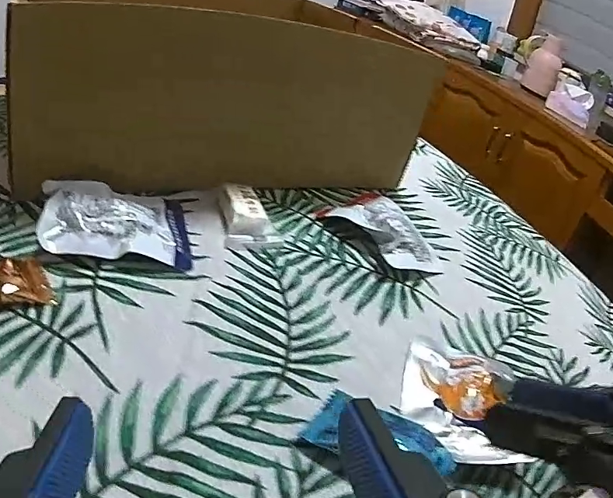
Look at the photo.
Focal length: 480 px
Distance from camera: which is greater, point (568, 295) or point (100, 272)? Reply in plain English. Point (568, 295), it's more distant.
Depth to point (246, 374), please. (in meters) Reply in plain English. I'd say 0.19 m.
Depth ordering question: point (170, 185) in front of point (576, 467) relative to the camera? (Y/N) N
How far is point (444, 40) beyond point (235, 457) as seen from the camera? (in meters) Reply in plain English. About 1.47 m further away.
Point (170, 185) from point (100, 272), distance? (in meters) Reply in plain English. roughly 0.09 m
